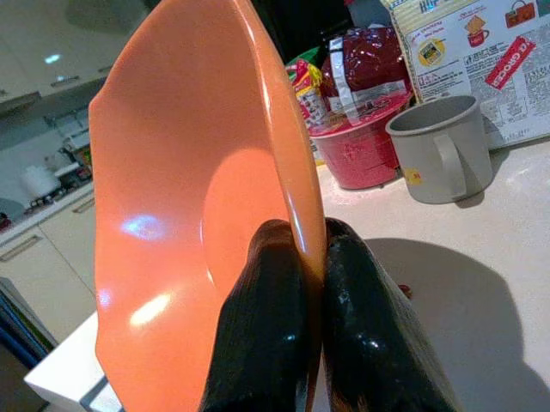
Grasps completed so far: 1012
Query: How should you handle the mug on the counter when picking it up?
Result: Grip it by its handle or around its sides and keep it upright in case there is something inside.
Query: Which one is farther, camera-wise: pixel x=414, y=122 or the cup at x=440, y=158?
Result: pixel x=414, y=122
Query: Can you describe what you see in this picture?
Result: My dark gripper is holding an orange bowl by its rim above a pale counter, with a grey mug, a pink container and some packaged goods behind it and kitchen cabinets to the left.
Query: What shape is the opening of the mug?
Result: The mug's opening is round.
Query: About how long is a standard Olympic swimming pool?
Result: 50 metres
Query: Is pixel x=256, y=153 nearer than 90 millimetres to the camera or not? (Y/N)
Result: N
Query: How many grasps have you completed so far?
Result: I have completed 1012 grasps so far.
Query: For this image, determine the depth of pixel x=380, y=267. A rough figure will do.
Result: approx. 69 millimetres
